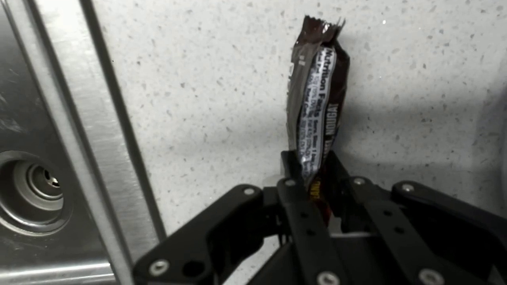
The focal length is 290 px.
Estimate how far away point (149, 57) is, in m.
0.164
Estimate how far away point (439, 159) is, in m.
0.176
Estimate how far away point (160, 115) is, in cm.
17.5
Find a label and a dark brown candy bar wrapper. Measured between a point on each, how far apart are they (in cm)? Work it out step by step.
Label: at (315, 124), depth ≈ 13.9 cm
Dark brown candy bar wrapper: at (321, 59), depth ≈ 12.5 cm
Offset across the image ≈ 2.7 cm
Depth offset = 13.9 - 12.5 = 1.4 cm
Total distance = √(offset across the image² + depth offset²) = √(2.7² + 1.4²) = 3.0 cm
